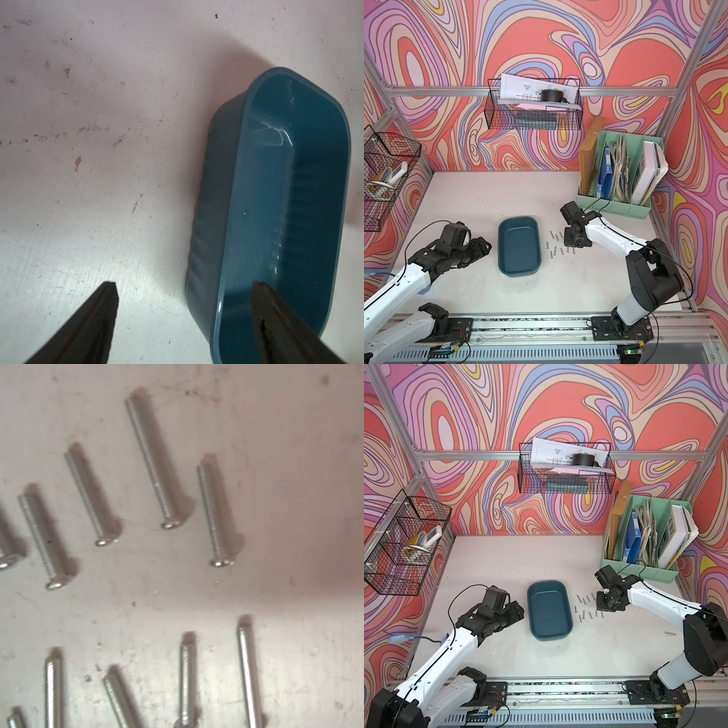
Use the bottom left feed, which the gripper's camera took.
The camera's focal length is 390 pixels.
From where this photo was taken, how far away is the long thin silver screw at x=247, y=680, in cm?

Roughly 14.2 centimetres

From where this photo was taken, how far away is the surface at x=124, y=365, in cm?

Roughly 13.3 centimetres

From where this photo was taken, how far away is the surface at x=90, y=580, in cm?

Roughly 15.0 centimetres

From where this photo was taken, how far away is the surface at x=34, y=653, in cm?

Roughly 16.0 centimetres

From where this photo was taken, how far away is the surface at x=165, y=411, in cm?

Roughly 13.3 centimetres

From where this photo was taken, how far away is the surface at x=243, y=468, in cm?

Roughly 13.0 centimetres

